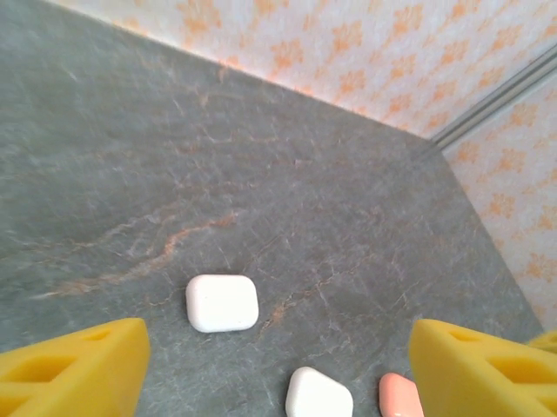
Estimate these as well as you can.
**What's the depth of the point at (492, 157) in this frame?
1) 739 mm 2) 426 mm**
1

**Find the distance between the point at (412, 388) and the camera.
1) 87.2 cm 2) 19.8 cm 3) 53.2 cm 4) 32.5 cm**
4

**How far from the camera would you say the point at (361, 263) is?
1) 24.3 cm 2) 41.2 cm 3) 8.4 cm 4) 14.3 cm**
2

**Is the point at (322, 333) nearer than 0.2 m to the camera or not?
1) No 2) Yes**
1

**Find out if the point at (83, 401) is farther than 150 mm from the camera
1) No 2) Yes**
1

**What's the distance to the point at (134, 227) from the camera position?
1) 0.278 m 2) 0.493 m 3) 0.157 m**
1

